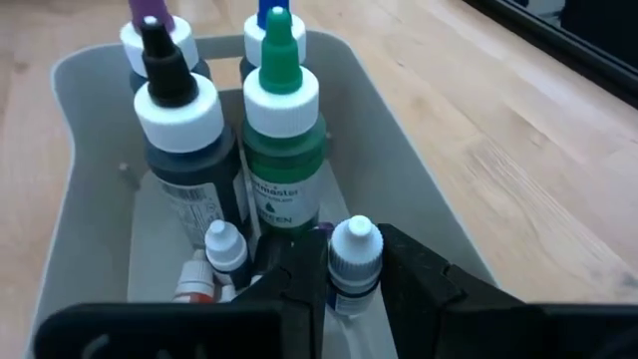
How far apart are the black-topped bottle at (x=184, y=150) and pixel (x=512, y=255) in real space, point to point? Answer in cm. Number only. 18.7
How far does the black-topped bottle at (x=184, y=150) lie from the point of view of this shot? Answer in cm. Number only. 11.1
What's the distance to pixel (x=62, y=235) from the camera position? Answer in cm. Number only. 12.1
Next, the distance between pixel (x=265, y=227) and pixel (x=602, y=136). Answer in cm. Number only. 28.8
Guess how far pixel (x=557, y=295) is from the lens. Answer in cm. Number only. 17.7
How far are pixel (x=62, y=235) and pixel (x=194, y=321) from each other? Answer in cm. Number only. 11.9
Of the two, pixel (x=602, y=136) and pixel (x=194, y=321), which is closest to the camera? pixel (x=194, y=321)
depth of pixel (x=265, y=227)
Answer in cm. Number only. 16.6
